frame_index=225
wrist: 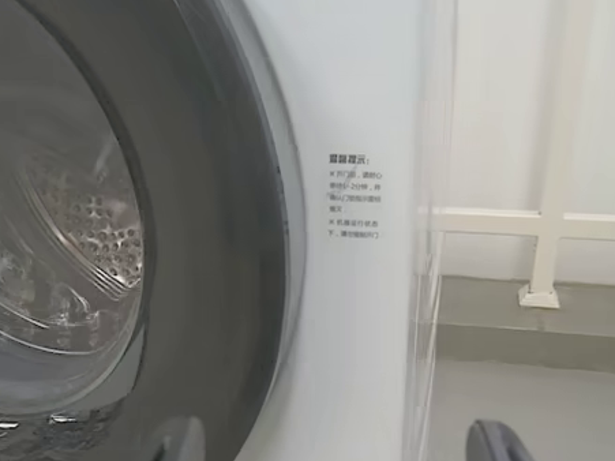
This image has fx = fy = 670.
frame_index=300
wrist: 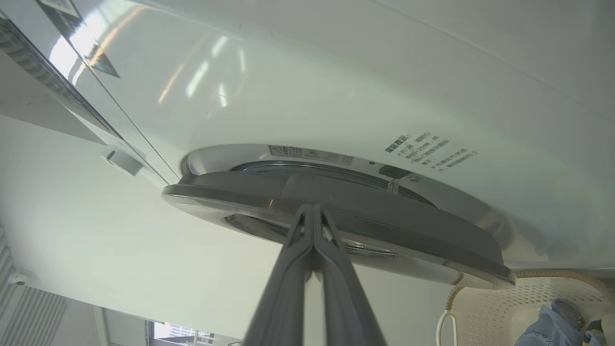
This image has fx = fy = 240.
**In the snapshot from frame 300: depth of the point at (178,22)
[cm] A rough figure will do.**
10

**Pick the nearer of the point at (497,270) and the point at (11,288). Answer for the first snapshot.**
point at (11,288)

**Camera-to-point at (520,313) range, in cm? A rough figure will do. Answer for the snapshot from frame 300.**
43

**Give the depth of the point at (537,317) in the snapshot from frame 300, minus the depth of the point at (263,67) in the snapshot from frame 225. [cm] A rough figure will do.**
6

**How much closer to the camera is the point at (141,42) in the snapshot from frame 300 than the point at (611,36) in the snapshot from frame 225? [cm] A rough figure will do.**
102

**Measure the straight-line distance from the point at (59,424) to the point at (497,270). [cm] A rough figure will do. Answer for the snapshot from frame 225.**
101

